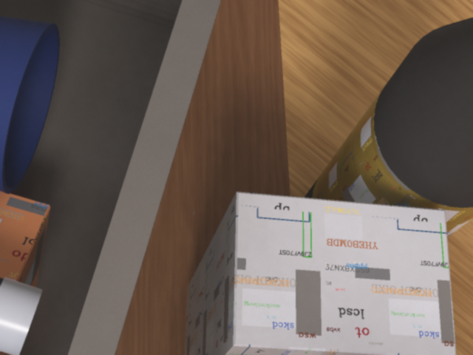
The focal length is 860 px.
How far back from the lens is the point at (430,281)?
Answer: 36.5cm
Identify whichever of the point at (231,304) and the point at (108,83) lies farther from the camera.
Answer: the point at (108,83)
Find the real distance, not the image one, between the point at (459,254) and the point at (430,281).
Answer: 19.5cm
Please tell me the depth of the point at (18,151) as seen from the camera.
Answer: 46.9cm
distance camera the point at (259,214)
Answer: 36.2cm
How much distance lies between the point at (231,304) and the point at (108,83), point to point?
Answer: 23.9cm
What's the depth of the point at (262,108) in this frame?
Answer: 56.4cm
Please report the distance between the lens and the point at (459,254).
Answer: 55.0cm
